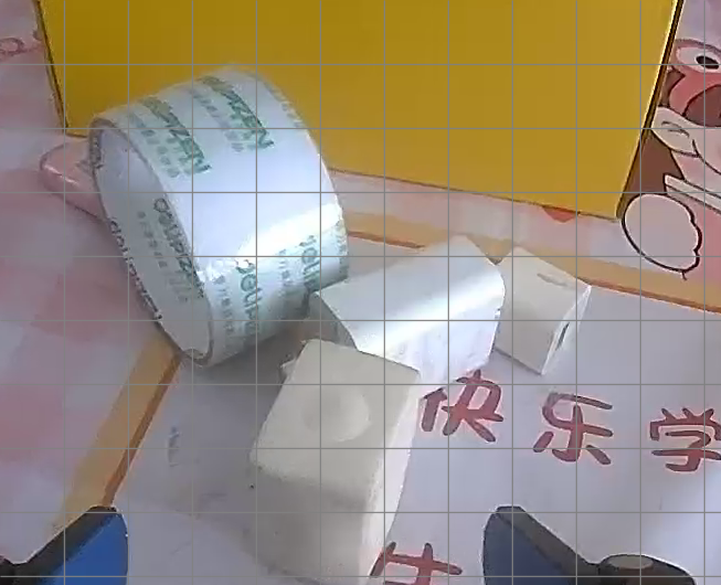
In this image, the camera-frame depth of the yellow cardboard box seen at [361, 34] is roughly 279 mm.
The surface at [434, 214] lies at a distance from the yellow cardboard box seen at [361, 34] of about 74 mm.
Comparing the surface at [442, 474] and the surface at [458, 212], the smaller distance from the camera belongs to the surface at [442, 474].
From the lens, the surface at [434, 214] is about 313 mm away.
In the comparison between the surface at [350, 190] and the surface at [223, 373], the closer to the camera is the surface at [223, 373].
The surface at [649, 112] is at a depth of 280 mm.
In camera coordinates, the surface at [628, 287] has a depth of 292 mm.
